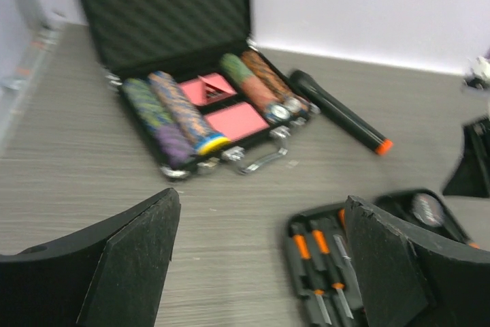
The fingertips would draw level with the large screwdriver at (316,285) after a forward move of 3.9 cm.
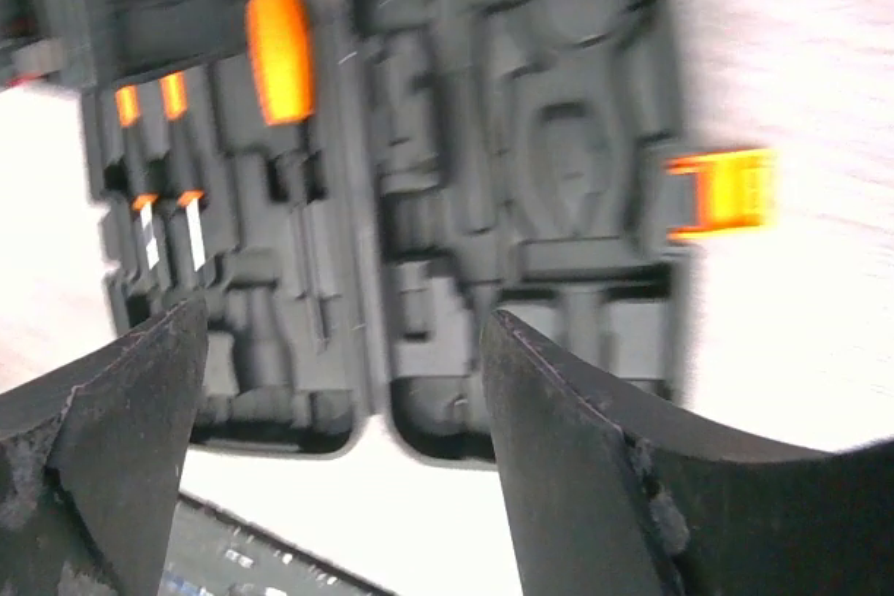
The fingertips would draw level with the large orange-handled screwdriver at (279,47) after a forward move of 18.4 cm.
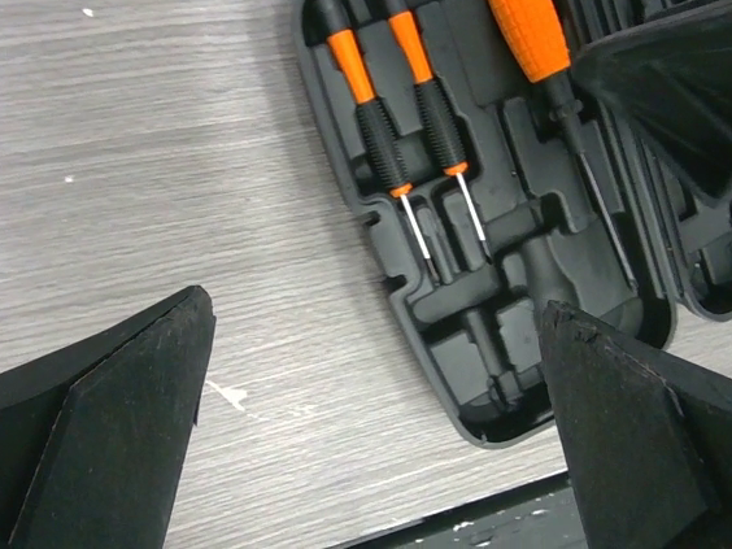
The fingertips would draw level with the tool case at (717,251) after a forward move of 13.0 cm.
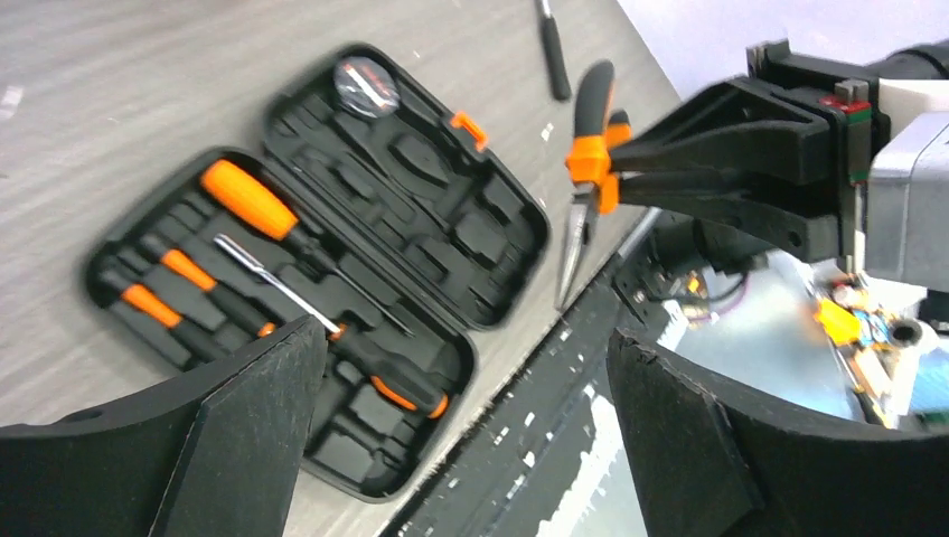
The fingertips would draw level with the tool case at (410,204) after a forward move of 22.8 cm.
